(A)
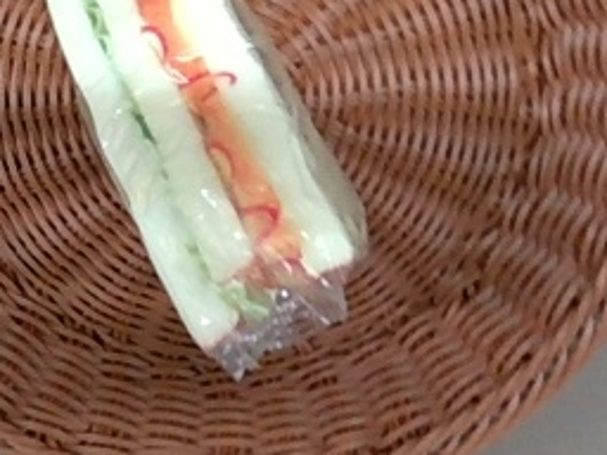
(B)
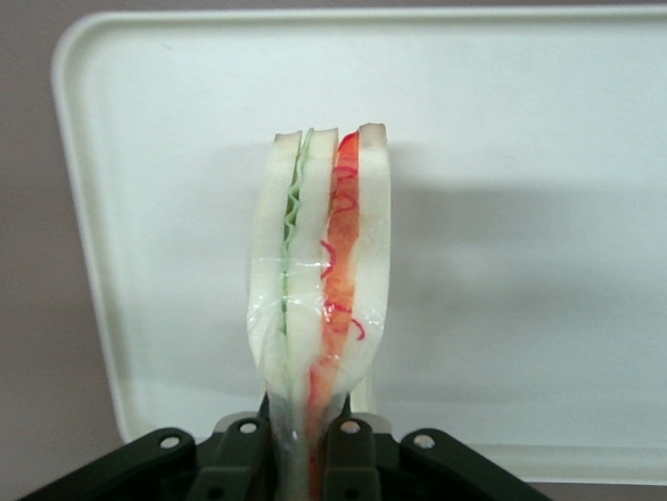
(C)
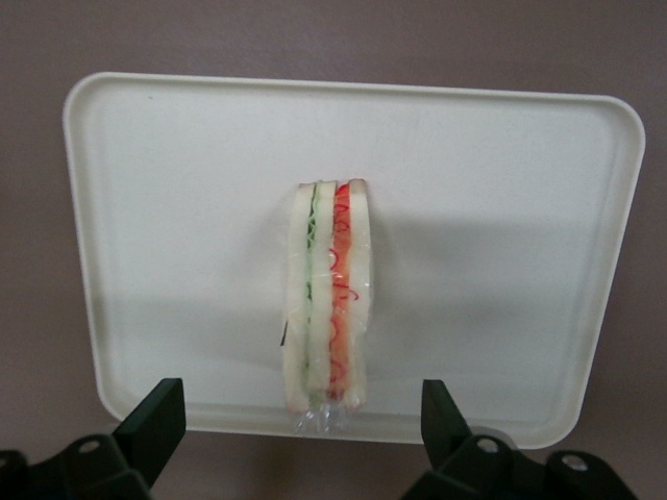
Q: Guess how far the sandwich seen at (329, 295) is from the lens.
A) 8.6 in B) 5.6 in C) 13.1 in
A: A
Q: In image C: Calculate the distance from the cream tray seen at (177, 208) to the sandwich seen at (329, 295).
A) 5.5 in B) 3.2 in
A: A
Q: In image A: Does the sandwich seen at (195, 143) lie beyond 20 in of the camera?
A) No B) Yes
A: A
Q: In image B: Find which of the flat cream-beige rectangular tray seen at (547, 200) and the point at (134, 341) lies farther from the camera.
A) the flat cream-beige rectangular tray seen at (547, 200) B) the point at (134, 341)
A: B
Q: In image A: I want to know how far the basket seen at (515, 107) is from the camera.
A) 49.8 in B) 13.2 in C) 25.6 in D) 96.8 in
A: B
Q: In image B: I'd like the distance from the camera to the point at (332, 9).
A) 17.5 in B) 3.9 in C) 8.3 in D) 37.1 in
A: C
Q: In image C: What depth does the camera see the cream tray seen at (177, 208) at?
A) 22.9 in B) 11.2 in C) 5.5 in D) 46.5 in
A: B
